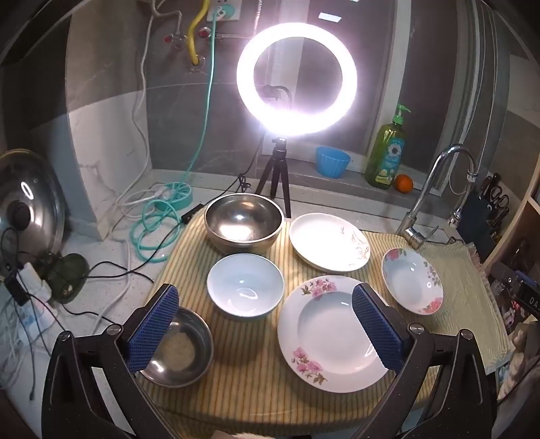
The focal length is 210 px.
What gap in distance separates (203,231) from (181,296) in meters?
0.160

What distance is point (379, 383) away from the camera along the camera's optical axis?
21.4cm

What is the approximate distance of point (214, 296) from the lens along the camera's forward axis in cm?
27.2

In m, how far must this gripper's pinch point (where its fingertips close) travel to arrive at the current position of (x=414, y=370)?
0.103

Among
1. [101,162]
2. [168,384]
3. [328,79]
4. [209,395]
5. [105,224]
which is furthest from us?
[328,79]

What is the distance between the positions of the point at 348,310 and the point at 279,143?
38.1 cm

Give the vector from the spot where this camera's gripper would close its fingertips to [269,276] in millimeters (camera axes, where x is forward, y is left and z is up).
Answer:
(185, -5, -46)

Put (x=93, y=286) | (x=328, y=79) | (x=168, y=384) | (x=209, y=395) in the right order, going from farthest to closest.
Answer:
(x=328, y=79), (x=93, y=286), (x=209, y=395), (x=168, y=384)

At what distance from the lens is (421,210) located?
0.605 metres

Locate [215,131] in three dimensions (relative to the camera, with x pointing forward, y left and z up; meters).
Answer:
(0.536, 0.145, 0.264)

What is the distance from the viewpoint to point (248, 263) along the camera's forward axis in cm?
32.6

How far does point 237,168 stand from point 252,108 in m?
0.236

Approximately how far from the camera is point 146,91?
17.65 inches

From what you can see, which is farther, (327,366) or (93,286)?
(93,286)

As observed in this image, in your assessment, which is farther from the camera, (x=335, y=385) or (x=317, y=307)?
(x=317, y=307)

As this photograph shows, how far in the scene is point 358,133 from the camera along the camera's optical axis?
622 mm

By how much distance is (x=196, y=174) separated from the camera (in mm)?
612

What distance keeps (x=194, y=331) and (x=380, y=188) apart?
0.652 m

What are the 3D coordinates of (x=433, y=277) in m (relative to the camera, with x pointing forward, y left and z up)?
(0.356, -0.389, -0.123)

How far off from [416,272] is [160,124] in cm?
80.7

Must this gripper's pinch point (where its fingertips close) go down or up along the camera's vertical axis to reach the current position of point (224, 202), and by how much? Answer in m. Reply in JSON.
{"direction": "up", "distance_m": 0.078}

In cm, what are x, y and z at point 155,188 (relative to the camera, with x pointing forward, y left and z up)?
(60.3, 36.3, 11.7)

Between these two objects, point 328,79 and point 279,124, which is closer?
point 279,124

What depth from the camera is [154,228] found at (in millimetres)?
461

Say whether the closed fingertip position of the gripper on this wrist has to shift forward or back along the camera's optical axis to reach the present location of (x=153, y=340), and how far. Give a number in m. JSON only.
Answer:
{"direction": "back", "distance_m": 0.058}

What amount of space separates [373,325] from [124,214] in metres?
0.607

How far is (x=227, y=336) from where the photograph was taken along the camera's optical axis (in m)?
0.272
